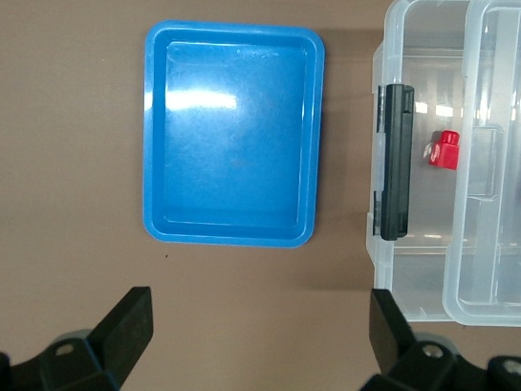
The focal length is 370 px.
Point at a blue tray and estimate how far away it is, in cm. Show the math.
Position in the image: (233, 90)
Endpoints: (224, 244), (236, 24)
Span in the image = √((236 - 224)² + (244 - 24)²) = 220 px
Real span ≈ 33.3 cm
Distance = focal length · real span / span in the image = 370 · 33.3 / 220 = 56.0 cm
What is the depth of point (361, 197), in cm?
60.3
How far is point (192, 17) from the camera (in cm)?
56.2
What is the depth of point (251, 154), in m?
0.59
